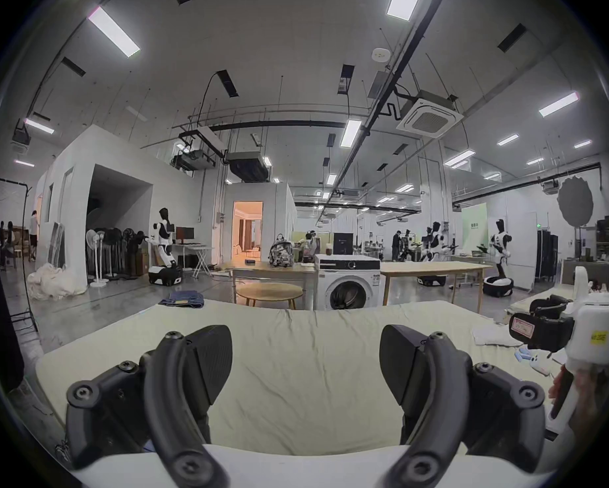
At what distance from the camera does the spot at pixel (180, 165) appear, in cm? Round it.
Around 502 centimetres.

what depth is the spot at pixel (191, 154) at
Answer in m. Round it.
Looks like 4.68 metres.

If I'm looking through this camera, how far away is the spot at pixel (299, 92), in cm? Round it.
430 centimetres or so.

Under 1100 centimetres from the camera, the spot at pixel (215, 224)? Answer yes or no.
Yes

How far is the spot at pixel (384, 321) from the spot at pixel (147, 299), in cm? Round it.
My estimate is 326 centimetres.

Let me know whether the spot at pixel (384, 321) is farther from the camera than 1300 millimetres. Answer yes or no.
No

